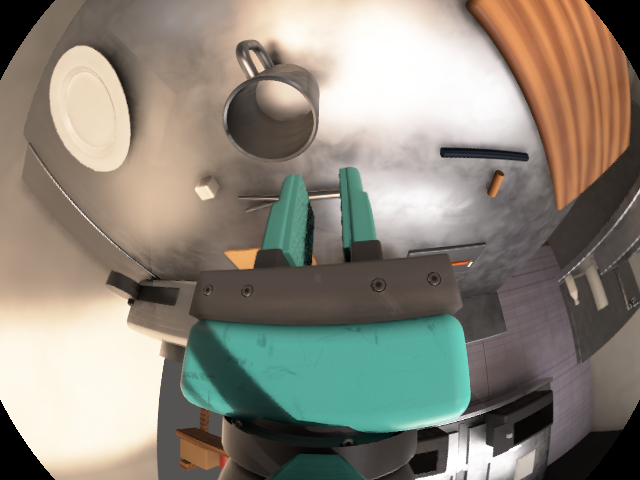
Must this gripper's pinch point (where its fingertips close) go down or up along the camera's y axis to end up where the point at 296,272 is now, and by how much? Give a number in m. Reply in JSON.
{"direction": "down", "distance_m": 0.038}

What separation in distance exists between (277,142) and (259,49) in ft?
0.34

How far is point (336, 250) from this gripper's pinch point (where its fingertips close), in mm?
360

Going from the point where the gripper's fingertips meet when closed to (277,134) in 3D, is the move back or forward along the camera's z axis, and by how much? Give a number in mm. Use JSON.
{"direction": "forward", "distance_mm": 89}

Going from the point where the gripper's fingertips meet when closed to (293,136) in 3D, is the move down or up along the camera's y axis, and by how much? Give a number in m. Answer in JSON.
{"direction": "up", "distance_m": 0.083}

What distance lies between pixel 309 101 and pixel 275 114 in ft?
0.37

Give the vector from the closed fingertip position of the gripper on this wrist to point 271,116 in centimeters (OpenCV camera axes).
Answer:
(-6.4, -12.7, 10.5)

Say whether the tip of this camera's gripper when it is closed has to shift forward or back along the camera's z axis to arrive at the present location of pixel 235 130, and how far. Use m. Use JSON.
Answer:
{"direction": "forward", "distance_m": 0.045}

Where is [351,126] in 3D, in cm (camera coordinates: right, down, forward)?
(4.1, -14.6, 24.9)

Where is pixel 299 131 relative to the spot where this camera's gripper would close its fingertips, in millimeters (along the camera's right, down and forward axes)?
(-25, -89, 82)

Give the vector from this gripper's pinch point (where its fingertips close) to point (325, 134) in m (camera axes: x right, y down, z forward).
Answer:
(0.004, -0.112, 0.133)

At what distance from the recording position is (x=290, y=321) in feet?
0.20

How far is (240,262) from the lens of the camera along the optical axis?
0.53m

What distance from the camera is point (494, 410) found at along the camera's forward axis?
34.77 inches

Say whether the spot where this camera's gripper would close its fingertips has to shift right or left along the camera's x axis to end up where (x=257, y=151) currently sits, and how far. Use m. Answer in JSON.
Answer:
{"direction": "left", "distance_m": 0.064}

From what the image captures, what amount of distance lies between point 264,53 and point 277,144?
0.10m

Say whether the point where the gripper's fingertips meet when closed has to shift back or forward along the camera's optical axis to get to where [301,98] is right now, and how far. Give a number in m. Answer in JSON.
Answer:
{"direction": "forward", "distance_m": 0.087}

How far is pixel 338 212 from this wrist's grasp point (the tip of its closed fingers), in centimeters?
25.7

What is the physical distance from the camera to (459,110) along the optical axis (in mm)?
207

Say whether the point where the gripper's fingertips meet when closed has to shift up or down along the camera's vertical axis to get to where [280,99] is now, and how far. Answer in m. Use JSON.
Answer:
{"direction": "up", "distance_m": 0.140}
